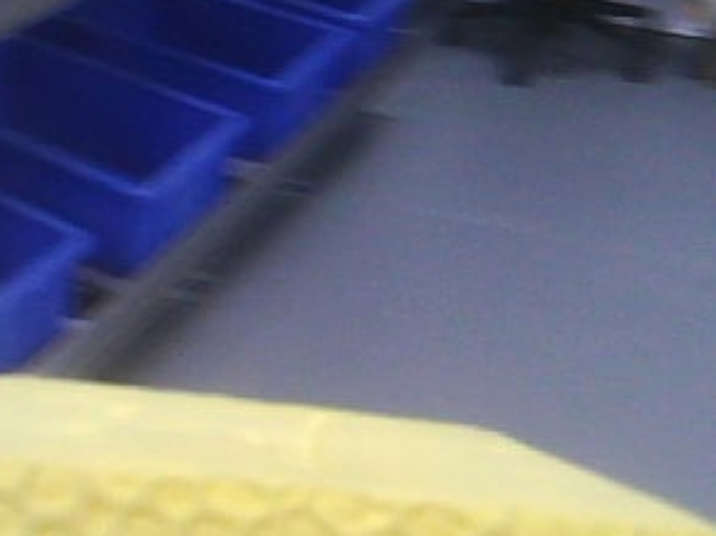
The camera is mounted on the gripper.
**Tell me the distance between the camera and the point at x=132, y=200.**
~174 cm

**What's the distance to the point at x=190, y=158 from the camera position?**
~189 cm

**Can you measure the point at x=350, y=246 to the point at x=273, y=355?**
~46 cm

